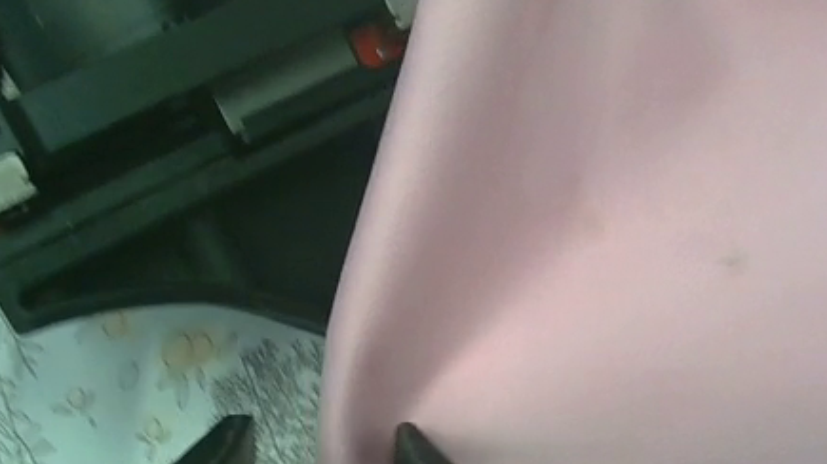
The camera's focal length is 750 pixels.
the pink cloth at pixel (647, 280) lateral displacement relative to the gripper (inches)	3.0 right
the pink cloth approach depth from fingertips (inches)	1.6
